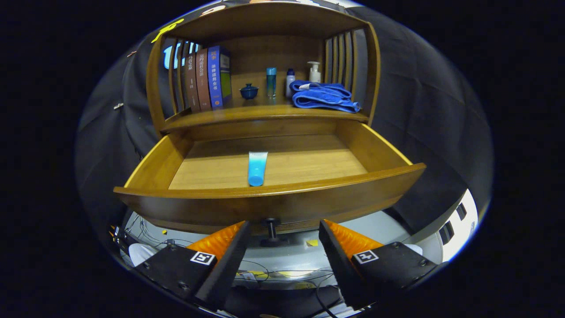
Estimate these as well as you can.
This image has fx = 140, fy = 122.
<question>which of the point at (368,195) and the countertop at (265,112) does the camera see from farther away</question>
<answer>the countertop at (265,112)</answer>
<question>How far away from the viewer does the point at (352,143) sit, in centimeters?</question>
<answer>37.1 cm</answer>
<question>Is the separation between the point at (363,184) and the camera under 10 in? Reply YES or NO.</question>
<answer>YES</answer>
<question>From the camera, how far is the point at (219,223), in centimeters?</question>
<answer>16.0 cm</answer>
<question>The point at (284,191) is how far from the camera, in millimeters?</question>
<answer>133 mm</answer>
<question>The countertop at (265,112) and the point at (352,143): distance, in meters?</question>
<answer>0.253 m</answer>
